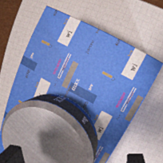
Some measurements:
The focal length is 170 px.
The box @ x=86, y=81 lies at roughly 5.8 inches from the camera.
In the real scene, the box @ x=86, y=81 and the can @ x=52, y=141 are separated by 2.2 inches, point to point.
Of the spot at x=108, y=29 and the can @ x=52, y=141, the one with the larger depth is the spot at x=108, y=29.
